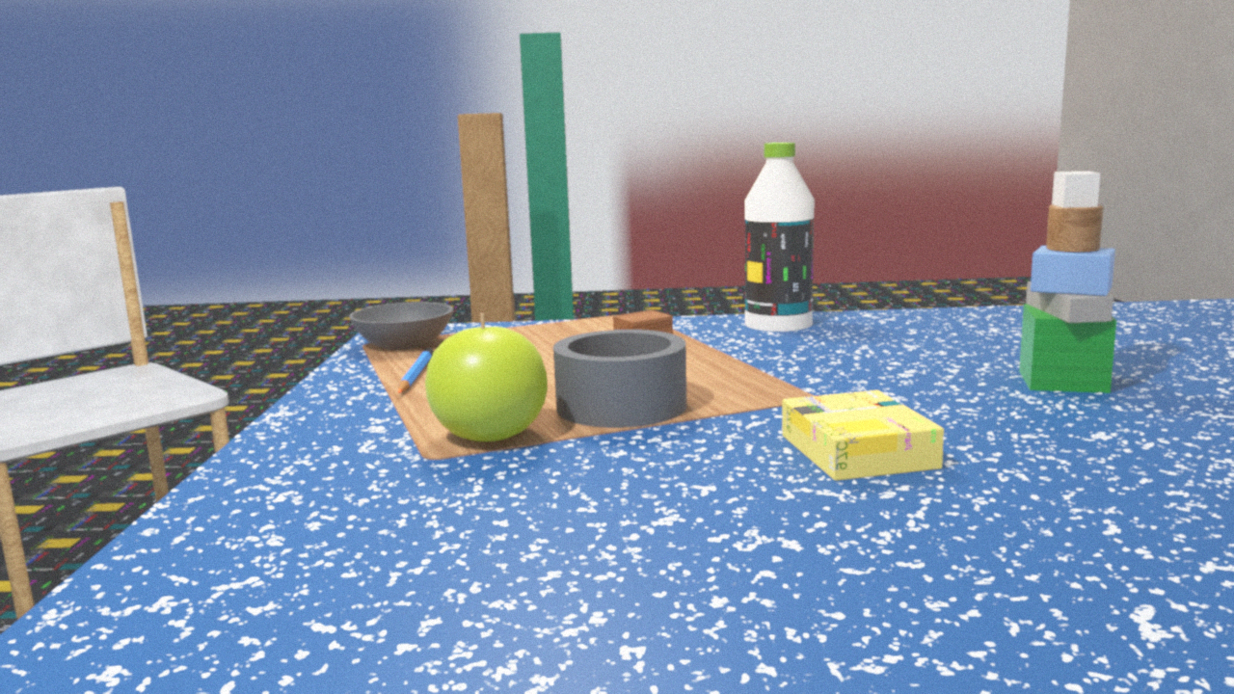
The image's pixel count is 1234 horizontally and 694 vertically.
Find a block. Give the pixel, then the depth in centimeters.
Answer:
[1073,272], 70.3 centimeters

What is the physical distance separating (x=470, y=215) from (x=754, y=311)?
1763 millimetres

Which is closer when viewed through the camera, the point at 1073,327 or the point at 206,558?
the point at 206,558

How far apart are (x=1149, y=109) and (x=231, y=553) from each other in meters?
4.814

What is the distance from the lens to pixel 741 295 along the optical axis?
16.785 feet

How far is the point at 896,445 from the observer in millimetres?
566

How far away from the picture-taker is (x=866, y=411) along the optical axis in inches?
23.86

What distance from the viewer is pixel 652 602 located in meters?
0.431

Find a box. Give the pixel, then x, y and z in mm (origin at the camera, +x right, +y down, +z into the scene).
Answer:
(862, 435), at (144, 52, 562)

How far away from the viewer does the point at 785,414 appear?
0.635 meters

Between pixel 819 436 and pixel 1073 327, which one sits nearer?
pixel 819 436

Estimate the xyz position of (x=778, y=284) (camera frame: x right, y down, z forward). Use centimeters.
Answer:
(15.7, -6.0, 93.4)

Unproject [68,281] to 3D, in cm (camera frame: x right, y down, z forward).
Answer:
(-114.7, -13.6, 201.0)

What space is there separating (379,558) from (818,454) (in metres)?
0.265

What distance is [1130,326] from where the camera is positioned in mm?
915

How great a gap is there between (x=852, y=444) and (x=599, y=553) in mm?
173

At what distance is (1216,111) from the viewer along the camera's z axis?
3.886 meters

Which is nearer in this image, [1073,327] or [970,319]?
[1073,327]

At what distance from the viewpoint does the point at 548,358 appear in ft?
2.841
